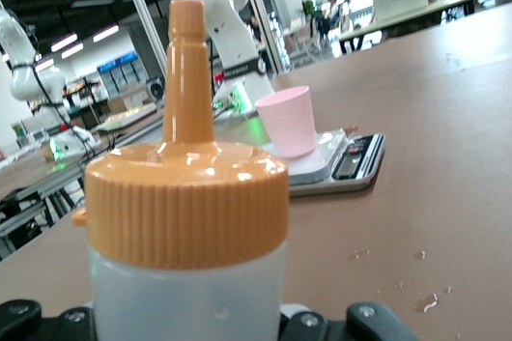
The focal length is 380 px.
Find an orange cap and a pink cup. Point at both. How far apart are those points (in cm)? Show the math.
Orange cap: pixel (187, 203), depth ≈ 7.1 cm
Pink cup: pixel (286, 112), depth ≈ 48.3 cm
Offset across the image ≈ 10.2 cm
Depth offset = 48.3 - 7.1 = 41.2 cm
Total distance = sqrt(offset across the image^2 + depth offset^2) = sqrt(10.2^2 + 41.2^2) = 42.4 cm
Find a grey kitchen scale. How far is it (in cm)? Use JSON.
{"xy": [344, 164], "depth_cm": 47.5}
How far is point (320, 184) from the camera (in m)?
0.450
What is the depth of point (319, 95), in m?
1.007
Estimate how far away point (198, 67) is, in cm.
9.1
